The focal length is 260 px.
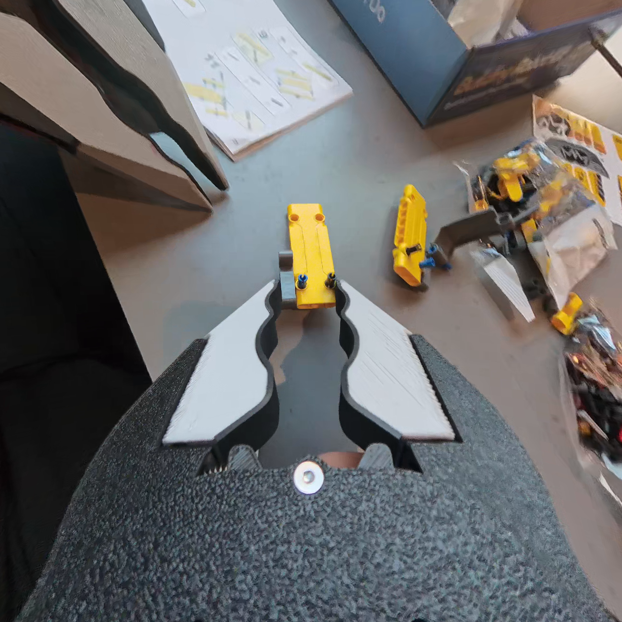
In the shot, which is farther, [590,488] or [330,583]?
[590,488]

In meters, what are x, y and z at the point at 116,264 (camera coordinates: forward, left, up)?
(0.146, 0.109, 0.026)

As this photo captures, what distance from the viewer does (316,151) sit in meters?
0.196

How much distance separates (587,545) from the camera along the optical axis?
0.156m

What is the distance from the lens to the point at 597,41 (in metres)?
0.245

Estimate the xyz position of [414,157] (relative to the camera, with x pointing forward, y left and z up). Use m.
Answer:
(0.214, -0.085, 0.126)

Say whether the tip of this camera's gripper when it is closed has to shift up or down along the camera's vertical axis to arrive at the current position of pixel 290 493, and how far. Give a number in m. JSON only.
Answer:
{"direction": "down", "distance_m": 0.048}

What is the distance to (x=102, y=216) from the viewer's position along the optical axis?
15.1cm

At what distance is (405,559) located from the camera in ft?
0.136

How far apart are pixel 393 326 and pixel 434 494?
0.059 m

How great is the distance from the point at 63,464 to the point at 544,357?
356 mm

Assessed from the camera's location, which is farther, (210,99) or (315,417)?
(210,99)

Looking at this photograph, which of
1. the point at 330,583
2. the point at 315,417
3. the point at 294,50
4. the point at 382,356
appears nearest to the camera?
the point at 330,583

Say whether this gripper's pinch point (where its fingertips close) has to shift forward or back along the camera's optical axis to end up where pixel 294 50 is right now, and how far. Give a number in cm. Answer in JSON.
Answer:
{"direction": "forward", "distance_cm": 6.4}

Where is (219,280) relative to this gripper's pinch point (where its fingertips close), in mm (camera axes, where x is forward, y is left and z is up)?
(2, 54, 4)

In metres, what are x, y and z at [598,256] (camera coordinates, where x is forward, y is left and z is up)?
(0.193, -0.213, 0.040)

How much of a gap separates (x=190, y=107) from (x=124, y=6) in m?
0.039

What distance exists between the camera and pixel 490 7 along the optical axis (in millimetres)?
169

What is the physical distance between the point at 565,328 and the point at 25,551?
0.396 metres

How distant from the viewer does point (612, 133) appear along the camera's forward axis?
0.280m

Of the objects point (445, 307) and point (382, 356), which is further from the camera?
point (445, 307)

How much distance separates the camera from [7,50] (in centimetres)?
9.4

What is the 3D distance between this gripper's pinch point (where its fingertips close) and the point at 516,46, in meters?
0.233

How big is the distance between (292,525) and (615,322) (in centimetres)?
29.4

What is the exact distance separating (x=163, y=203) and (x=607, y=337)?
30.1cm

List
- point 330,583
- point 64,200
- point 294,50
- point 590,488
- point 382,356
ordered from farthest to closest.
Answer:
point 64,200 → point 294,50 → point 590,488 → point 382,356 → point 330,583

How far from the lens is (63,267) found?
0.850 feet
